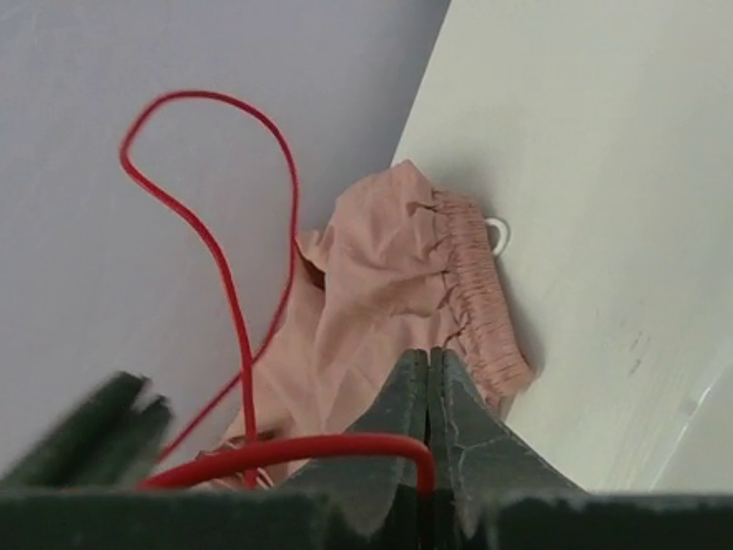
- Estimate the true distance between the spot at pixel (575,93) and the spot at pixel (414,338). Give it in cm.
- 20.7 cm
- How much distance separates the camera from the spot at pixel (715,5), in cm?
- 41.5 cm
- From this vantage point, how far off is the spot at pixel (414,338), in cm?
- 51.2 cm
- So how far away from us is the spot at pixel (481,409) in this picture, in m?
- 0.107 m
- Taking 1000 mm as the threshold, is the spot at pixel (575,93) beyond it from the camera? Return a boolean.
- false
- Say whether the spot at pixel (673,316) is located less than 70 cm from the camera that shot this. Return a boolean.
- true
